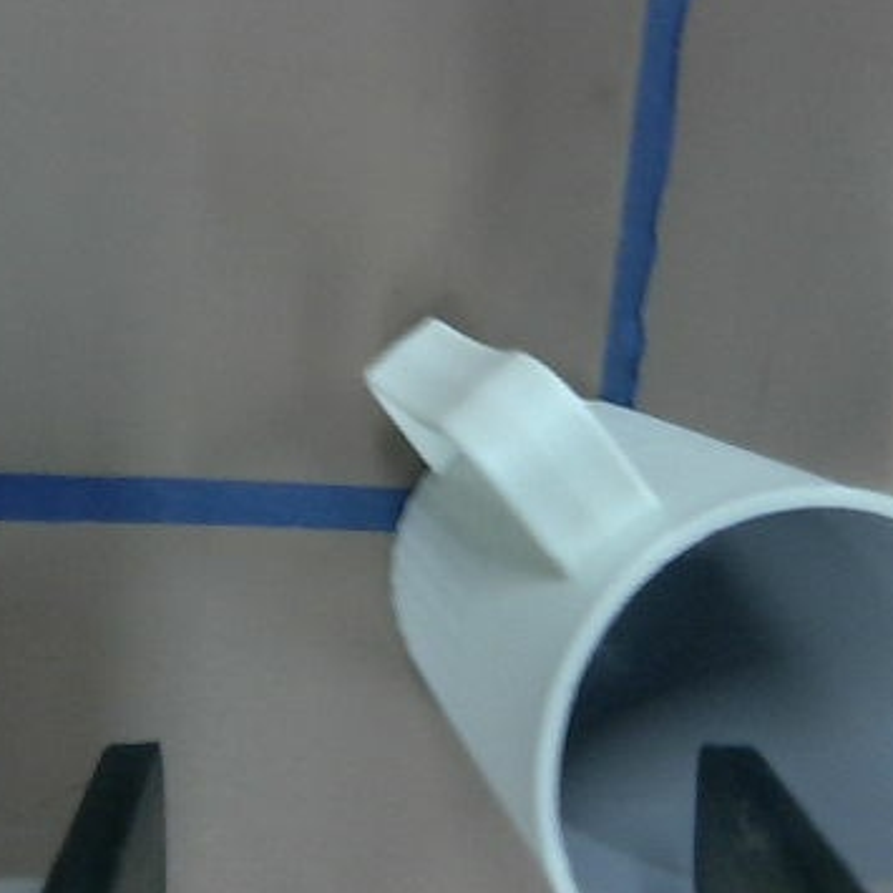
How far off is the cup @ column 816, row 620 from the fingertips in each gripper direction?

right by 7.9 centimetres, up by 0.4 centimetres and forward by 6.5 centimetres

